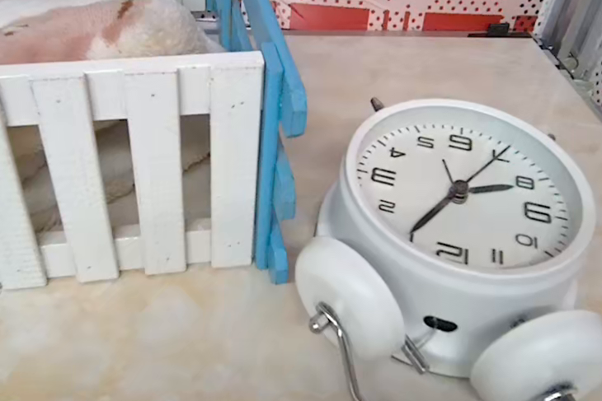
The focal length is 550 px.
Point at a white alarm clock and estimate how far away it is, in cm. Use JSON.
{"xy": [442, 261], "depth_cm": 20.4}
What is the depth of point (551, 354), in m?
0.186
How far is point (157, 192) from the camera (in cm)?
22.8
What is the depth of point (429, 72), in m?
0.415
